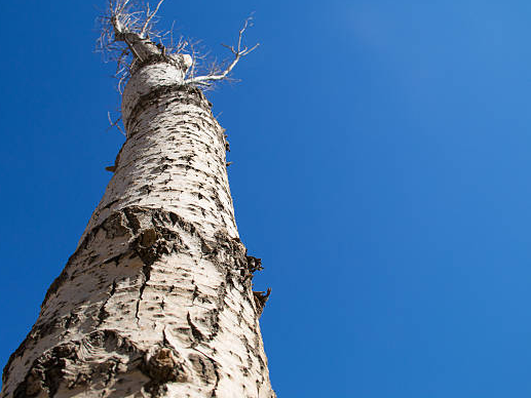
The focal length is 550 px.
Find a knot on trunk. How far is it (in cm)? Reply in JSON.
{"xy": [164, 366], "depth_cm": 65.9}
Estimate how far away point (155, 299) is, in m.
0.789
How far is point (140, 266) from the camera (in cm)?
86.0
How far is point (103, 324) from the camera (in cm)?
74.6
